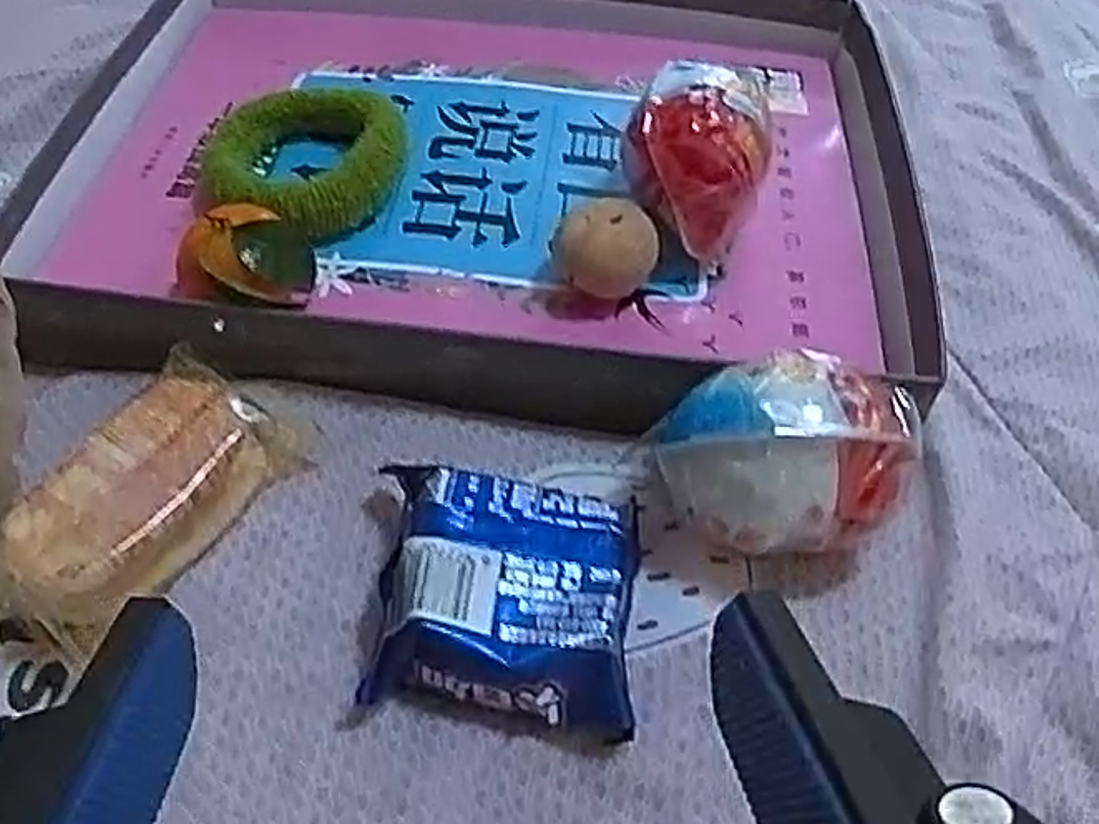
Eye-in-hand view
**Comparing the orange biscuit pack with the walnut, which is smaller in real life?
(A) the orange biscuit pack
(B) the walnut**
(B) the walnut

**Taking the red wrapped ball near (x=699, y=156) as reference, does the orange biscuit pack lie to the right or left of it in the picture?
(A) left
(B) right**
(A) left

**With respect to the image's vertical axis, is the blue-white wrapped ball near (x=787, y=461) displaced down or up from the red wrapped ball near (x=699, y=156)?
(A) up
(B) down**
(B) down

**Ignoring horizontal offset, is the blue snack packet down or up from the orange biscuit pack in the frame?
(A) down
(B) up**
(A) down

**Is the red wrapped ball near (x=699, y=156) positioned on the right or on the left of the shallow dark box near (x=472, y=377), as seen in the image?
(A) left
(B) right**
(B) right

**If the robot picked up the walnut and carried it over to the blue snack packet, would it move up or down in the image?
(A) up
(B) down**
(B) down

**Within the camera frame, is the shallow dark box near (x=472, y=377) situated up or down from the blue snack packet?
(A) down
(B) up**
(B) up

